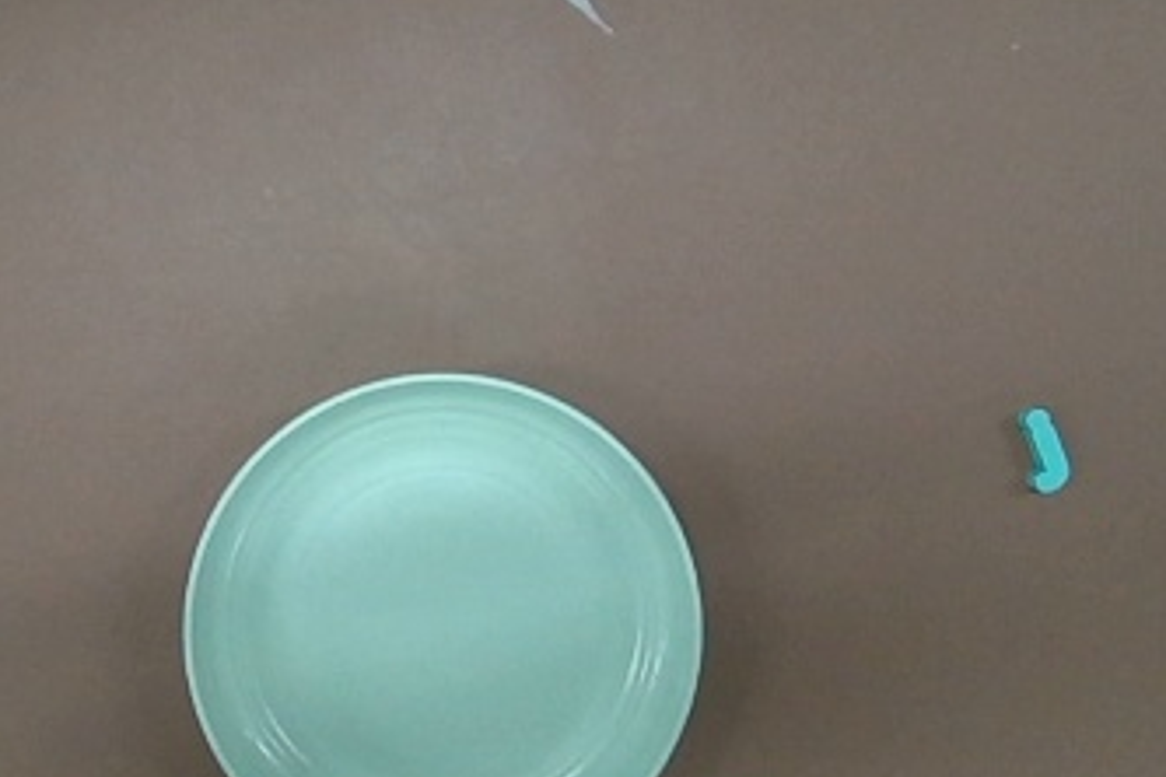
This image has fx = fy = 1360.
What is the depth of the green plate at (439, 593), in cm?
52.3
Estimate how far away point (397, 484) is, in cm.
54.0
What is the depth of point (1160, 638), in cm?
53.6
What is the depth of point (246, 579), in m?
0.534
